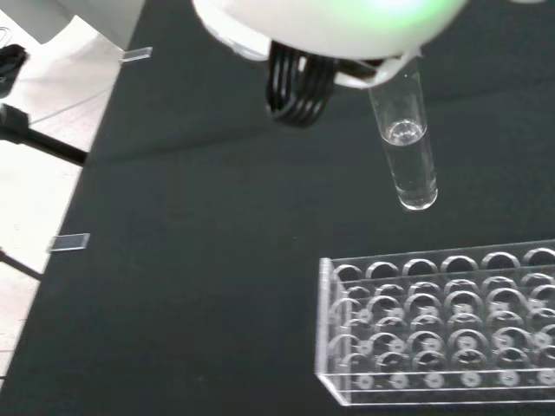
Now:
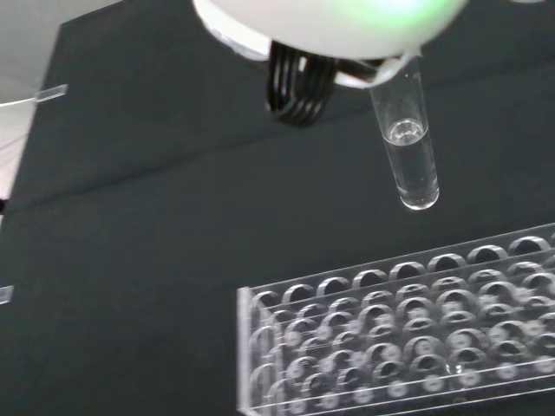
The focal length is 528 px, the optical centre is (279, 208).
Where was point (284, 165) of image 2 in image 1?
[367, 143]
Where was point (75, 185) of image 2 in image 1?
[155, 144]
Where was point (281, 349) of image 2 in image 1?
[355, 324]
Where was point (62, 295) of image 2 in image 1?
[136, 248]
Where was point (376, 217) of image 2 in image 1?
[462, 204]
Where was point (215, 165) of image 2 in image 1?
[295, 138]
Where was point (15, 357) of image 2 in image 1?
[87, 302]
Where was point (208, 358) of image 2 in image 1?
[277, 324]
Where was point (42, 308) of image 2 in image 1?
[117, 258]
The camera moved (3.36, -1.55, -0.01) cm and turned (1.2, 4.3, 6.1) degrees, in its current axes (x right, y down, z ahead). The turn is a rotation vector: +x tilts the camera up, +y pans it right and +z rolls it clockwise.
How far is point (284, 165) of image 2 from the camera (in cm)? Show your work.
Same point in image 1: (367, 143)
Lens distortion: small
Corrected for the turn = (367, 143) rotated by (-1.2, -4.3, -6.1) degrees = (320, 148)
Disparity in x = 320 − 284 = 36 px
Pixels from centre = 320 − 279 = 41 px
Depth = (focal length × move right − pixels from centre × move ahead) / disparity = (528 × 3.36 − 41 × (-0.01)) / 36 = (1774.08 − (-0.41)) / 36 = 1774.49 / 36 = 49.3 cm
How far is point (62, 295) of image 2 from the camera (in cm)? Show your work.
Same point in image 1: (136, 248)
Lens distortion: small
Corrected for the turn = (136, 248) rotated by (-1.2, -4.3, -6.1) degrees = (98, 278)
Disparity in x = 98 − 62 = 36 px
Pixels from centre = 98 − 279 = -181 px
Depth = (focal length × move right − pixels from centre × move ahead) / disparity = (528 × 3.36 − (-181) × (-0.01)) / 36 = (1774.08 − 1.81) / 36 = 1772.27 / 36 = 49.2 cm
